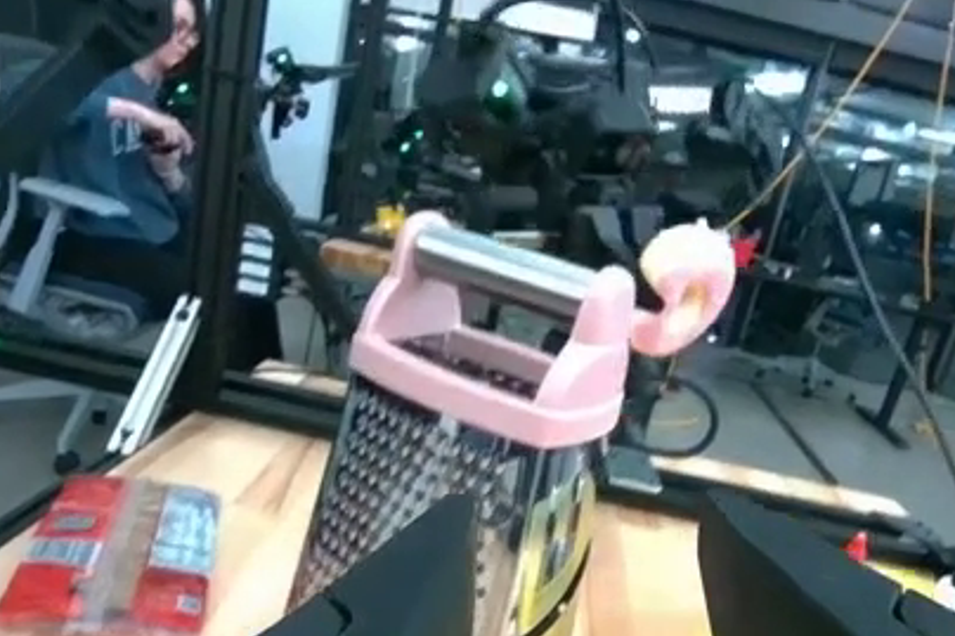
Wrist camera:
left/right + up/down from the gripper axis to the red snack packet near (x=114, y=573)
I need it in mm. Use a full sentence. To line the gripper up with the red snack packet near (x=114, y=573) in its own frame, it should move 254 mm to the left and 195 mm down.
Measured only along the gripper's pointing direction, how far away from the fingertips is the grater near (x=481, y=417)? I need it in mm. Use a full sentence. The forward offset of the grater near (x=481, y=417) from the gripper's fingertips along the tool axis is 187 mm.
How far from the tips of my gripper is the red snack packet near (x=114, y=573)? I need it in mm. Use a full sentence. The red snack packet near (x=114, y=573) is located 430 mm from the end effector's fingertips.
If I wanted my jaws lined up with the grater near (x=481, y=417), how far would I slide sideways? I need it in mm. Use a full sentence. The lateral move that lines the hand up with the grater near (x=481, y=417) is 31 mm to the left.
